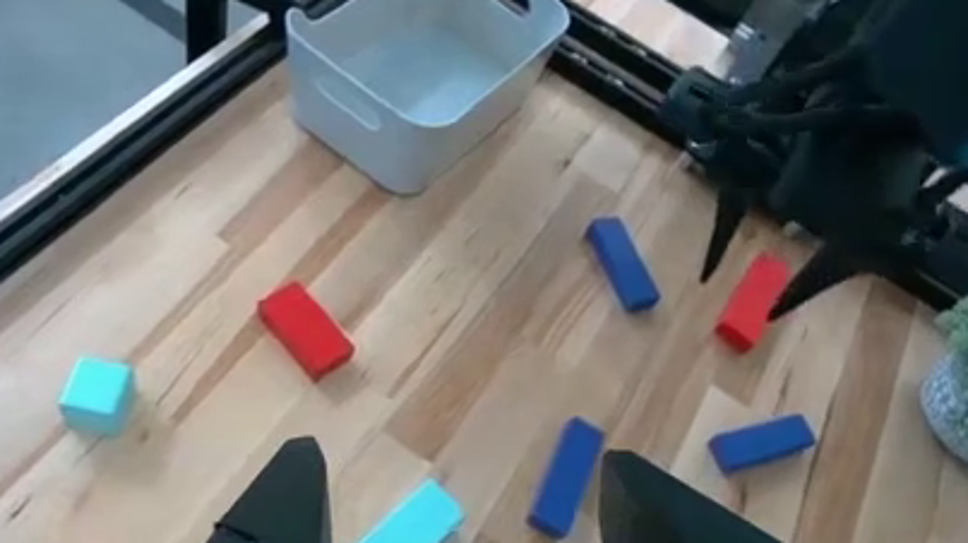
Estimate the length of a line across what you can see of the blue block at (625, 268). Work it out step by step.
Physical size ~ 7.7 cm
Endpoints: (599, 219), (647, 308)
Size in pixels = sqrt((647 - 599)**2 + (308 - 219)**2) = 101 px
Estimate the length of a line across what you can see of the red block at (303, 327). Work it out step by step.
Physical size ~ 6.2 cm
Endpoints: (273, 293), (336, 365)
Size in pixels = sqrt((336 - 273)**2 + (365 - 293)**2) = 96 px
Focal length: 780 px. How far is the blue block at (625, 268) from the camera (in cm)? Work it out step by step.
Distance from the camera = focal length * physical size / size in pixels = 780 * 7.7 / 101 = 59.5 cm
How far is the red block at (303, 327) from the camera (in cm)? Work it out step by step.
Distance from the camera = focal length * physical size / size in pixels = 780 * 6.2 / 96 = 50.4 cm
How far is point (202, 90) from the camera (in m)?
0.553
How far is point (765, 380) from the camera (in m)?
0.569
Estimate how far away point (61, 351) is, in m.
0.446
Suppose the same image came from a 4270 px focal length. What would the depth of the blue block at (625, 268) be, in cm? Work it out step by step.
Distance from the camera = focal length * physical size / size in pixels = 4270 * 7.7 / 101 = 325.5 cm
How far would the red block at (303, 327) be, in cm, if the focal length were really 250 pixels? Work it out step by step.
Distance from the camera = focal length * physical size / size in pixels = 250 * 6.2 / 96 = 16.1 cm
